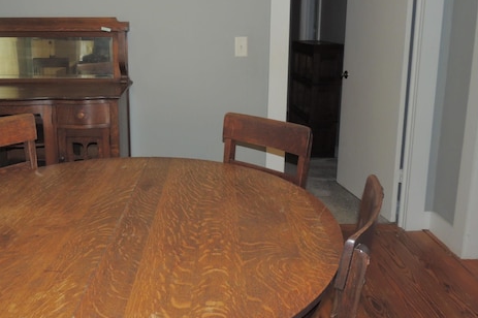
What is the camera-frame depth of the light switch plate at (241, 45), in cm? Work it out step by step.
Edge pixels: (241, 36), (241, 57)
Actual size across the view ≈ 12.5 cm
Apparent size = 57 - 36 = 21 px
Focal length ≈ 450 px
Depth = focal length × actual size / apparent size = 450 × 12.5 / 21 = 267.9 cm
